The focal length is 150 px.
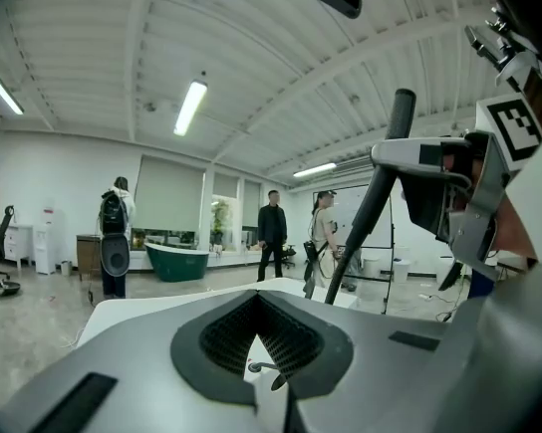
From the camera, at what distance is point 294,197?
5.40 m

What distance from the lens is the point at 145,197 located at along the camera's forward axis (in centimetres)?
261.1

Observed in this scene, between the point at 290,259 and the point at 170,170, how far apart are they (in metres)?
4.13

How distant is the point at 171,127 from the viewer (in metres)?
2.28

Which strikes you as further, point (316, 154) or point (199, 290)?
point (316, 154)

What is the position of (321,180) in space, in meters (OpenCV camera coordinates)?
(1.578, -1.115, 4.562)

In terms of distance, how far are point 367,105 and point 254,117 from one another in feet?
6.05

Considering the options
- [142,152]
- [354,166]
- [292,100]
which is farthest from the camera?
[354,166]

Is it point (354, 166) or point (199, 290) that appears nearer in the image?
point (199, 290)

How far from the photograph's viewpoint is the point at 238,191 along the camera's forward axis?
4.20 meters

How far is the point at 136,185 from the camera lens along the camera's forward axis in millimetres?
2458

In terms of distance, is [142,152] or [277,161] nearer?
[142,152]

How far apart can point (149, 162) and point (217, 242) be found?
257.2 centimetres

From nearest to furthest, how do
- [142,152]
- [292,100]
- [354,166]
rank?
[292,100], [142,152], [354,166]

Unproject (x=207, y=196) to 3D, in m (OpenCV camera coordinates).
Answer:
(-1.579, -0.507, 3.536)

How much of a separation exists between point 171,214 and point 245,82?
2996 mm

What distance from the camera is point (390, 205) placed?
1.80 metres

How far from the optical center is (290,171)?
4.51 metres

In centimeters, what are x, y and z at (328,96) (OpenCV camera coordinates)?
(87.8, -176.0, 181.7)

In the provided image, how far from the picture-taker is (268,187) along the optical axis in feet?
15.94

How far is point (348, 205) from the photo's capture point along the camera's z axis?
2.22 meters

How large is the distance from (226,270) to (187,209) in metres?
1.78

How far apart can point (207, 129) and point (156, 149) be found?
1.37 metres
